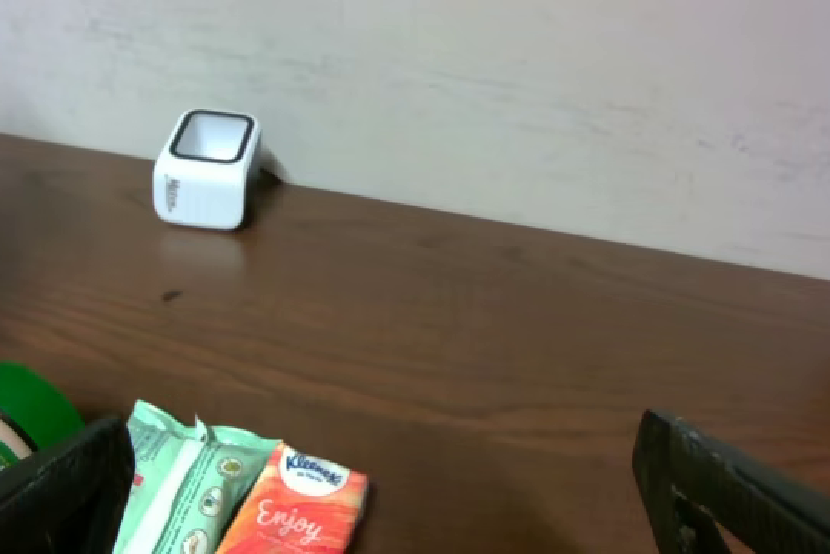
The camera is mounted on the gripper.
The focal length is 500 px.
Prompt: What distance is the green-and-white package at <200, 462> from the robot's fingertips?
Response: The distance from the fingertips to the green-and-white package at <200, 462> is 171 millimeters.

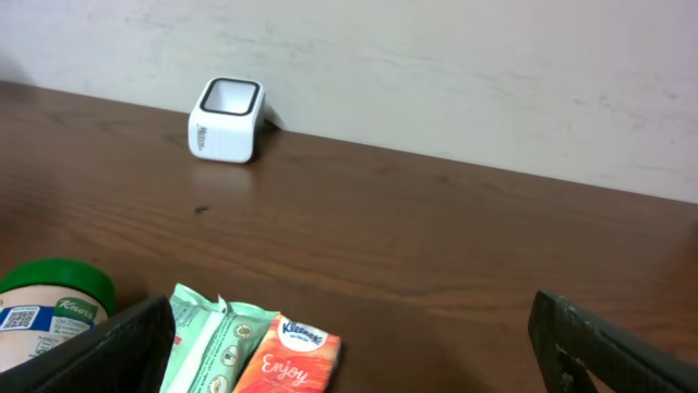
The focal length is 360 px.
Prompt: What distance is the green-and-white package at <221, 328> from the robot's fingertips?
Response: The distance from the fingertips to the green-and-white package at <221, 328> is 171 millimeters.

